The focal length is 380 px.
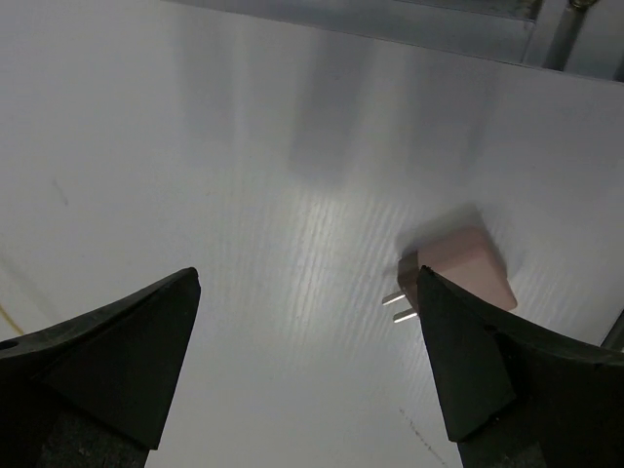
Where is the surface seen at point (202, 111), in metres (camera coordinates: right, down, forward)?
(-0.063, -0.065, 0.205)

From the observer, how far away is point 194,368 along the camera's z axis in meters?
0.28

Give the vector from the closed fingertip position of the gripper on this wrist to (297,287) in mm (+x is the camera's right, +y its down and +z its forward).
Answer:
(-8, 15, 85)

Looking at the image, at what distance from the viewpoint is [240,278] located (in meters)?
0.24

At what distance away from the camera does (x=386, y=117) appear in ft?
0.60

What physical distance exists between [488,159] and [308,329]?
0.477 feet

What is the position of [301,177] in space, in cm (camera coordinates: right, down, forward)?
(-1.0, -2.9, 20.6)

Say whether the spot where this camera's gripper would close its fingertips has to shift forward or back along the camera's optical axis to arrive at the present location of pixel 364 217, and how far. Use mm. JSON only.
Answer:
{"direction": "forward", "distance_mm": 57}

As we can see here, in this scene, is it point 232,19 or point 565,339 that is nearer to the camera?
point 565,339

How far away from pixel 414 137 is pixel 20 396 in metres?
0.17

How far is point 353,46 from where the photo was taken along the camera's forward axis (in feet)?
0.57

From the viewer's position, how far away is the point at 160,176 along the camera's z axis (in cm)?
22.7

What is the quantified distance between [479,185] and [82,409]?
17.7cm

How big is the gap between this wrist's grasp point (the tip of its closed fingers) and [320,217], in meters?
0.07

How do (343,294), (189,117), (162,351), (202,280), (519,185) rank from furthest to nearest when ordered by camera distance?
(202,280) > (343,294) > (189,117) > (519,185) > (162,351)

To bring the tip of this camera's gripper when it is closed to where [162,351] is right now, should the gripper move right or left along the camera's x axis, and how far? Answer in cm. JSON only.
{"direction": "left", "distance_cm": 4.3}

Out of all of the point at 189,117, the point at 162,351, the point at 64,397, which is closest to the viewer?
the point at 64,397

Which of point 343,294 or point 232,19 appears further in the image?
point 343,294

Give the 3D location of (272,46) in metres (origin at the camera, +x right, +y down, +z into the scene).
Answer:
(-0.023, -0.089, 0.183)

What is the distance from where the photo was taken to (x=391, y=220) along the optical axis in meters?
0.20

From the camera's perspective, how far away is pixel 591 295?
0.20 m

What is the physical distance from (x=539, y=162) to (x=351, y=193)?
9.0cm

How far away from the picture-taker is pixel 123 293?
27.2cm

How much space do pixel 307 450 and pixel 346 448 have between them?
32 mm

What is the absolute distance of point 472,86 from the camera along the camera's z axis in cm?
17.0

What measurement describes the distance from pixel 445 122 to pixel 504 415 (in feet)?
0.45

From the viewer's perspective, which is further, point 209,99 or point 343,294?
point 343,294
